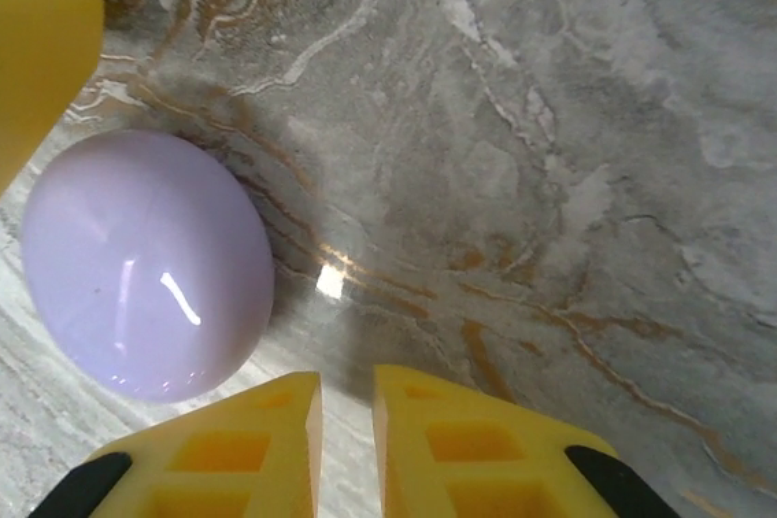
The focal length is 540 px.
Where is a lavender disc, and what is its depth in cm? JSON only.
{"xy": [147, 265], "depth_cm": 8.2}
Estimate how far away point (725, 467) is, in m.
0.075
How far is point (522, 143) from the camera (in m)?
0.076
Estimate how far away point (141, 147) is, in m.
0.087
